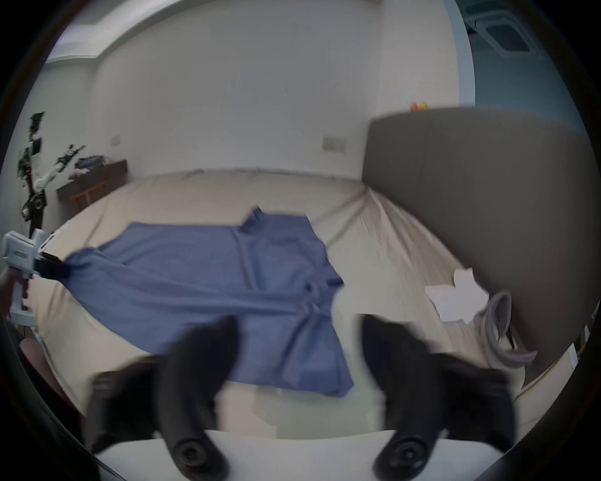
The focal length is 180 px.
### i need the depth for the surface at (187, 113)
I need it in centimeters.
The camera is 98.5 cm from the surface at (187, 113).

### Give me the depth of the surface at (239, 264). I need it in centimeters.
Close to 33.8 cm.

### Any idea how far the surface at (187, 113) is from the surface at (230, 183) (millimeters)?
Roughly 916 mm in a straight line.

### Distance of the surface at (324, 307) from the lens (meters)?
0.264 m from the camera.

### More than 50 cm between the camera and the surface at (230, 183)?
yes

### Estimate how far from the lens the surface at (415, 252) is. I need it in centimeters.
Its depth is about 42.3 cm.

